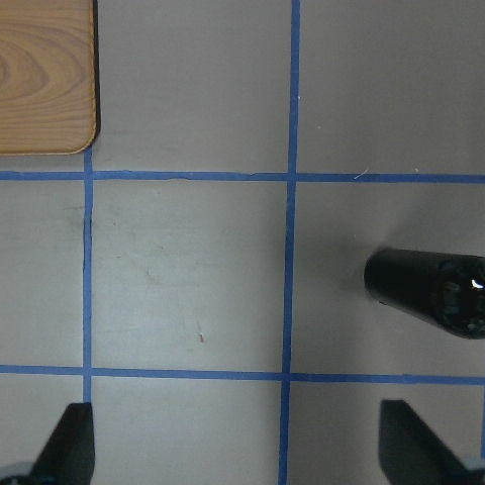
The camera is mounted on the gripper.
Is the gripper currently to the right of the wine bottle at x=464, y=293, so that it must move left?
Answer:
nope
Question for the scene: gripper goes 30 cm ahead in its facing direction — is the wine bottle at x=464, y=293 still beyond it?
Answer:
nope
